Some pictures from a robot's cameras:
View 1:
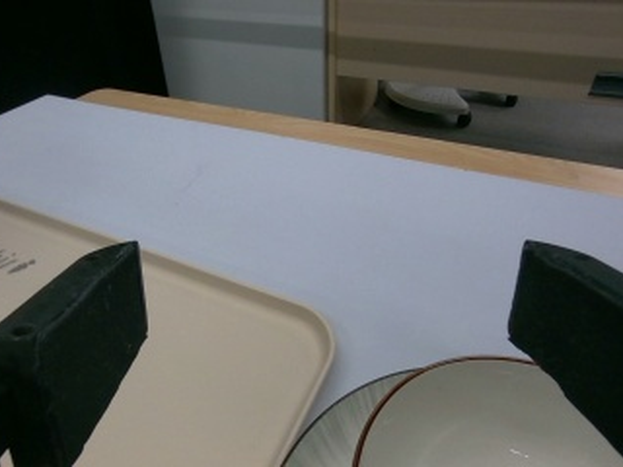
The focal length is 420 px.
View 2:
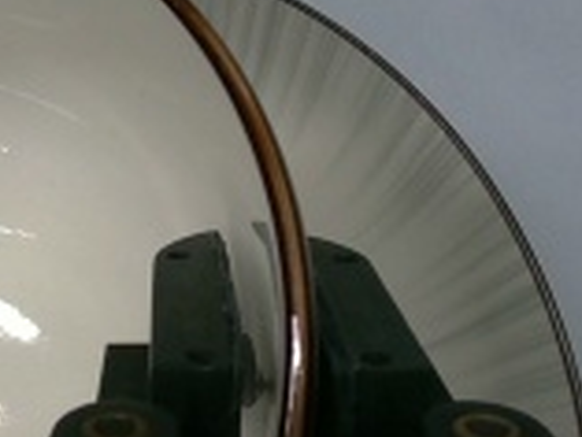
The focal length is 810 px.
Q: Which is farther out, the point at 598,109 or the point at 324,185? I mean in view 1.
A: The point at 598,109.
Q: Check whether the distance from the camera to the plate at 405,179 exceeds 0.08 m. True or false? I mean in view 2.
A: True.
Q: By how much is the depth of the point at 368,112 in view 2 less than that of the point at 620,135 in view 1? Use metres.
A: 1.558 m.
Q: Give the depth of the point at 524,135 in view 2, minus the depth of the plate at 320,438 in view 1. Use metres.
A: -0.025 m.
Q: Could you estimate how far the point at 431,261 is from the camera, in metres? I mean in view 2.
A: Approx. 0.131 m.
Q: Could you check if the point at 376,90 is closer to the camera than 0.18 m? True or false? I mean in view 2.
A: True.
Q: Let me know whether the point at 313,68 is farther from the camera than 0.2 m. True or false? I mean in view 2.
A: False.
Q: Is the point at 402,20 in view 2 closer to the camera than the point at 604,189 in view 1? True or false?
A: True.
